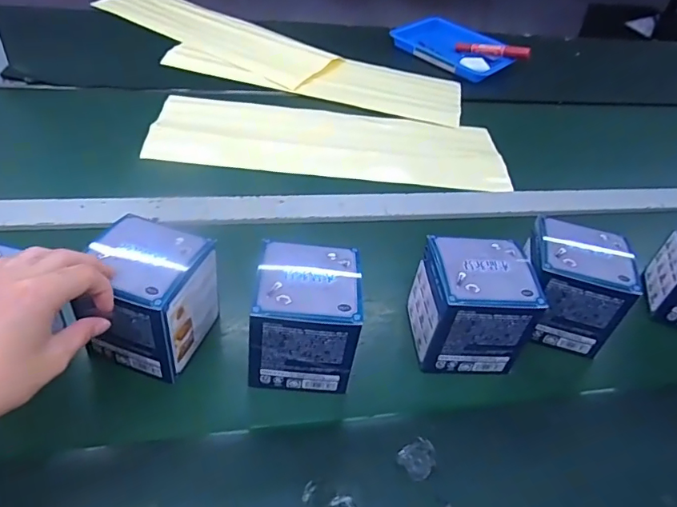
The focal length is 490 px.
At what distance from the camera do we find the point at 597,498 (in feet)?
1.230

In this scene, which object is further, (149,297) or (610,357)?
(610,357)

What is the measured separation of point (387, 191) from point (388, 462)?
0.346 m

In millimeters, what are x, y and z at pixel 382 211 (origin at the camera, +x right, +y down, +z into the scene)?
(54, -52, 595)

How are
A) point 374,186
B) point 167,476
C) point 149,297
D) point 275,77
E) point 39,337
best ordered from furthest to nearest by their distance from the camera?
1. point 275,77
2. point 374,186
3. point 167,476
4. point 149,297
5. point 39,337

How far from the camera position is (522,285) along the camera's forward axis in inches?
15.54

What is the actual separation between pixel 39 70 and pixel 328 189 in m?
0.471

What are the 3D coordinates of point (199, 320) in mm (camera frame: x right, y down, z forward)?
(-116, 55, 409)

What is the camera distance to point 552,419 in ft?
1.392

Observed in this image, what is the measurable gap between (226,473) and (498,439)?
21.9cm

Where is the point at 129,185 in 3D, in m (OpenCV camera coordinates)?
(-0.282, -0.091, 0.649)

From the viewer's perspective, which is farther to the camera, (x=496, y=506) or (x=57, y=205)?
(x=57, y=205)

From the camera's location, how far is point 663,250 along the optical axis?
0.534 meters

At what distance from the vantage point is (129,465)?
379mm

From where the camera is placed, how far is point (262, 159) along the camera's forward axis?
663 millimetres

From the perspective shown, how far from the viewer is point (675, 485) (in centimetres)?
38.8

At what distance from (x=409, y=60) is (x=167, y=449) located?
2.616 ft

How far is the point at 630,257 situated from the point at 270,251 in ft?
1.034

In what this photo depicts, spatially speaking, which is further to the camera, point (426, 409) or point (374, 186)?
point (374, 186)

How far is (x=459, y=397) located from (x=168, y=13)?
0.888 meters

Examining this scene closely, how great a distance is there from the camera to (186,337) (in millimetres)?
391

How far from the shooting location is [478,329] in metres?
0.400

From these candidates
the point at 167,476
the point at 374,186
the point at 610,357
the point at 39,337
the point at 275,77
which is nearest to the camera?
the point at 39,337
